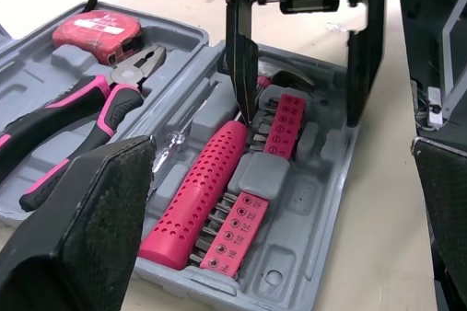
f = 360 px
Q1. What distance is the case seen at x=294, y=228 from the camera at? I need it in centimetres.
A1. From the viewpoint of this photo, the case seen at x=294, y=228 is 18.8 cm away.

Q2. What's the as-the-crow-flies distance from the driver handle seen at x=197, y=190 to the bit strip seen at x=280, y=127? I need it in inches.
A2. In the real scene, the driver handle seen at x=197, y=190 and the bit strip seen at x=280, y=127 are separated by 2.8 in, point to point.

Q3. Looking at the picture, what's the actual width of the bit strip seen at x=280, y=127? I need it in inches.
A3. The bit strip seen at x=280, y=127 is roughly 0.7 in across.

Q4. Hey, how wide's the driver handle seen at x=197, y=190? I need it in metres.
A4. A gripper closing on the driver handle seen at x=197, y=190 needs an opening of about 0.021 m.

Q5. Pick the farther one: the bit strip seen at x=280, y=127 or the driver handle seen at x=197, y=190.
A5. For the bit strip seen at x=280, y=127 versus the driver handle seen at x=197, y=190, the deeper object is the bit strip.

